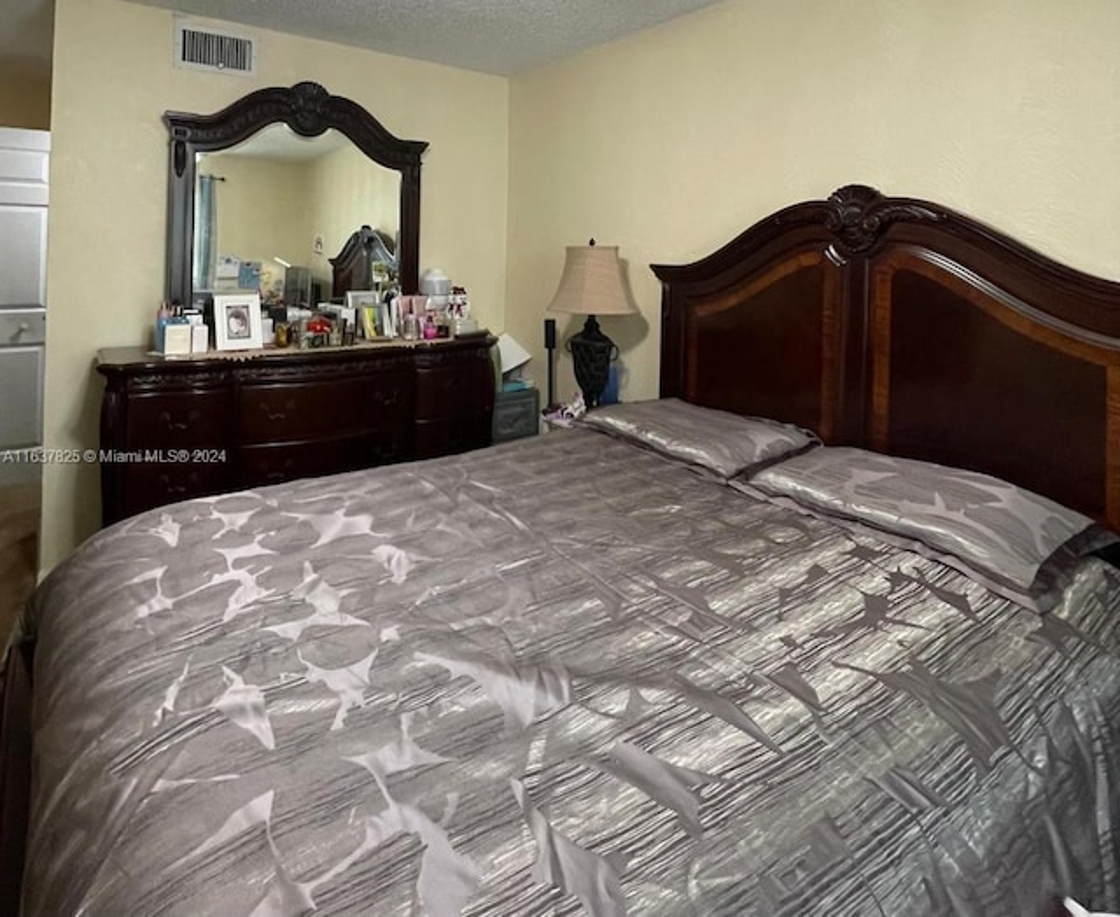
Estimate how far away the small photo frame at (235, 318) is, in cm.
331.6
